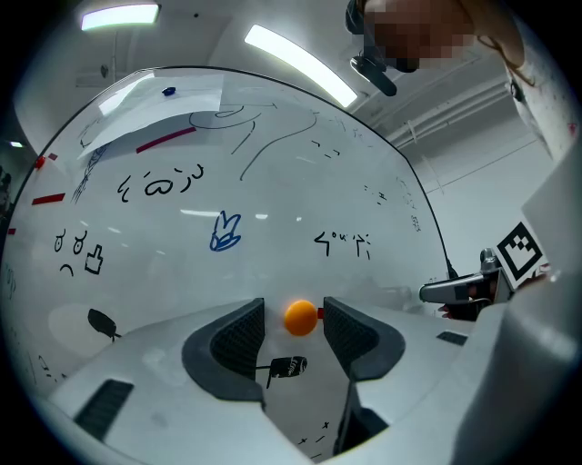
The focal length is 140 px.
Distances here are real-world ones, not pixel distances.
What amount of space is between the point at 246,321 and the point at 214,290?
0.035 metres

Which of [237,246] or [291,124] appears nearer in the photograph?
[237,246]

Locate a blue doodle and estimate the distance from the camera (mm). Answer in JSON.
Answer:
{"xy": [225, 231], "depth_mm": 111}

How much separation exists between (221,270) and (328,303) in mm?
91

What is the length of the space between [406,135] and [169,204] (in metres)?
2.380

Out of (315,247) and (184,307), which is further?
(315,247)

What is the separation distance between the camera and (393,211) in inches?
9.46

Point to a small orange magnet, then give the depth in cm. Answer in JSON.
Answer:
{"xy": [299, 318], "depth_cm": 10.2}

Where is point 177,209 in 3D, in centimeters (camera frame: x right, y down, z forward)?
(-10.2, -2.0, 10.0)

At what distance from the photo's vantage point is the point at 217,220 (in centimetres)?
11.2

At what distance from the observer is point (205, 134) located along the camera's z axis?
5.36 inches

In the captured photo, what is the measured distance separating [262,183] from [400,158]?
66.0 centimetres

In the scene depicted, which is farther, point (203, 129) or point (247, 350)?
point (203, 129)

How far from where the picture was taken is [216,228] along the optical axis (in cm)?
10.9

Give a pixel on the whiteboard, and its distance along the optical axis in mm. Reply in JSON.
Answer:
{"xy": [273, 173], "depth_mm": 153}

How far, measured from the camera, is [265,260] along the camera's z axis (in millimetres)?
117

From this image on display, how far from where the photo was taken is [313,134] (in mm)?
223

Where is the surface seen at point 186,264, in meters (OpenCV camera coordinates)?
(-0.083, 0.025, 0.090)

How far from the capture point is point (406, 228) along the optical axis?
24.2 cm

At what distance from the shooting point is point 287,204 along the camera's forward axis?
0.145 metres
